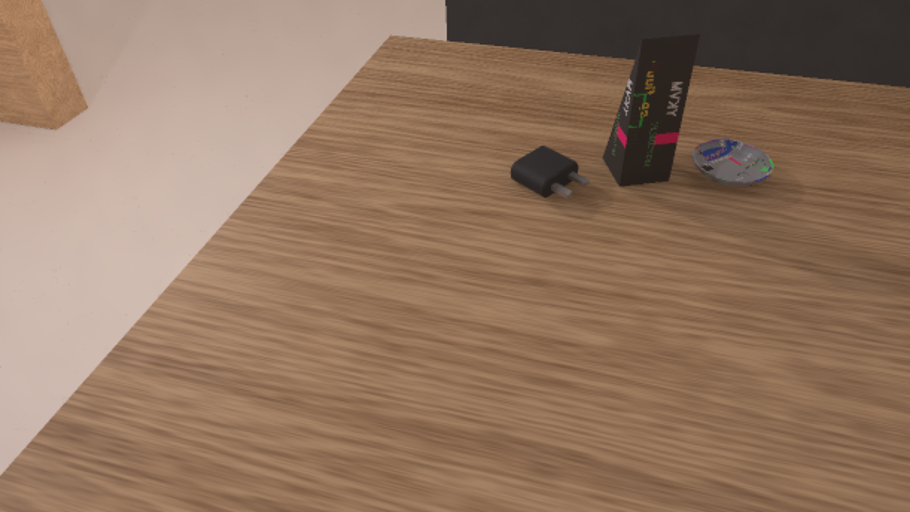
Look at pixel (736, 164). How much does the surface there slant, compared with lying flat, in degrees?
1

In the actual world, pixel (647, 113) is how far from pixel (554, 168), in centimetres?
8.4

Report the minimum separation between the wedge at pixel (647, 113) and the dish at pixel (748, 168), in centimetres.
2.3

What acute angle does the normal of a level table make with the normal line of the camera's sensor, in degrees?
47

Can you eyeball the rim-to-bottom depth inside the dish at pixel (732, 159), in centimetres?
1.0

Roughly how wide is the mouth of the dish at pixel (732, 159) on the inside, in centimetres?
6.1

